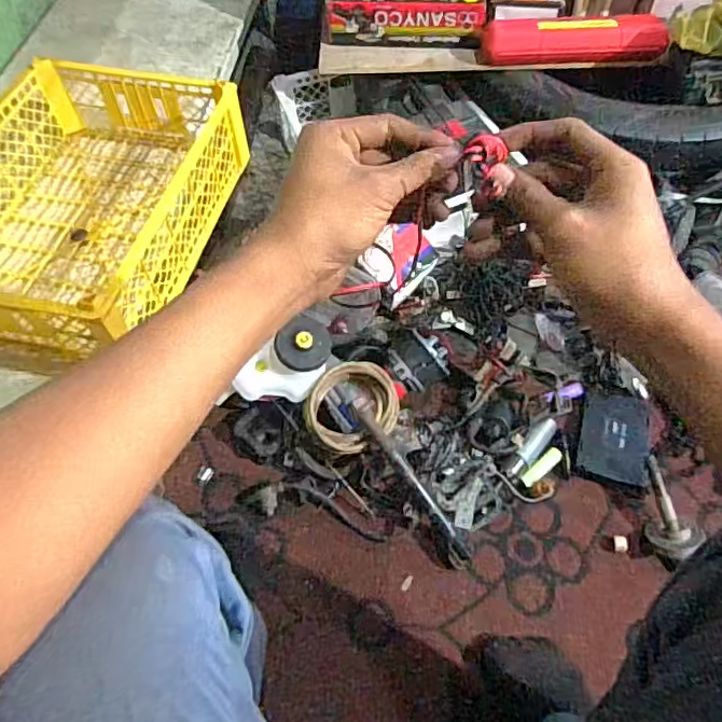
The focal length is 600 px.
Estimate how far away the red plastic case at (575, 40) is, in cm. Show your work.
Endpoints: (479, 43), (669, 37)
Physical size ≈ 31.3 cm
Size in the image = sqrt((669 - 479)^2 + (43 - 37)^2) = 190 px
Distance from the camera = focal length * physical size / size in the image = 600 * 31.3 / 190 = 98.8 cm
